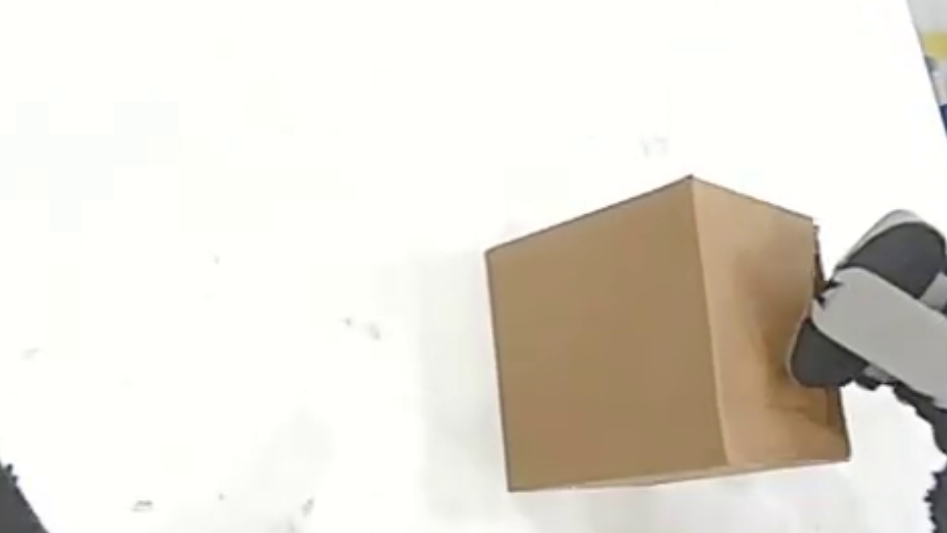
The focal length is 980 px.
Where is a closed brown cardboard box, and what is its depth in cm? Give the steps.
Position in the image: (653, 344)
Opposite edges: (643, 193), (680, 484)
Apparent span = √((680 - 643)² + (484 - 193)²) = 293 px
Physical span ≈ 8.4 cm
Depth = focal length × physical span / apparent span = 980 × 8.4 / 293 = 28.1 cm
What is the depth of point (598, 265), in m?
0.292
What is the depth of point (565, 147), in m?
0.372
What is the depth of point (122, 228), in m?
0.230
